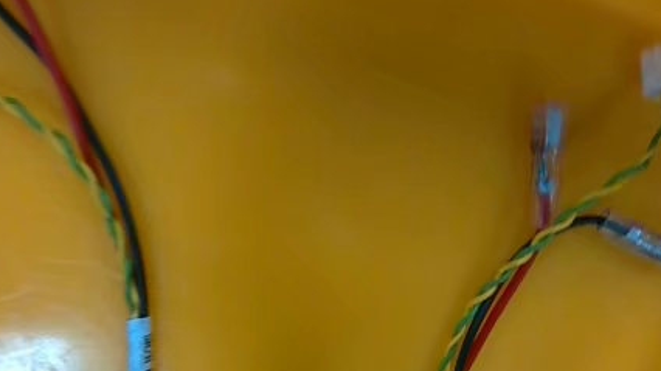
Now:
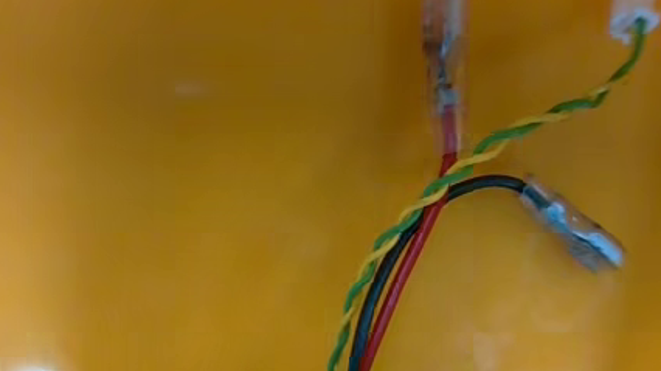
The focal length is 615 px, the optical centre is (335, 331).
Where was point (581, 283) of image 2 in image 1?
[645, 293]
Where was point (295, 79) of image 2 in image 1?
[472, 89]
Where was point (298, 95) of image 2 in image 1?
[471, 102]
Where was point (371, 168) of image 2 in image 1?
[511, 169]
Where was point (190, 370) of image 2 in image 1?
[333, 301]
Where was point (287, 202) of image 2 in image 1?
[442, 183]
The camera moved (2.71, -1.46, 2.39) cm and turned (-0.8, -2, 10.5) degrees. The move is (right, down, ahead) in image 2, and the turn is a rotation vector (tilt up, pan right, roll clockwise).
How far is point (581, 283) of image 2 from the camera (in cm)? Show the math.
In image 1: (645, 293)
Lens distortion: small
Corrected for the turn = (645, 293) rotated by (0.8, 2, -10.5) degrees = (660, 225)
Shift in x = 660 - 581 = 79 px
Pixels from centre = 660 - 335 = 325 px
Depth = (focal length * move right - pixels from centre * move ahead) / shift = (615 * 2.71 - 325 * 2.39) / 79 = (1666.65 - 776.75) / 79 = 889.9 / 79 = 11.3 cm
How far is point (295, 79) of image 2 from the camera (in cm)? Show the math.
In image 1: (472, 89)
Lens distortion: small
Corrected for the turn = (472, 89) rotated by (0.8, 2, -10.5) degrees = (447, 54)
Shift in x = 447 - 295 = 152 px
Pixels from centre = 447 - 335 = 112 px
Depth = (focal length * move right - pixels from centre * move ahead) / shift = (615 * 2.71 - 112 * 2.39) / 152 = (1666.65 - 267.68) / 152 = 1398.97 / 152 = 9.2 cm
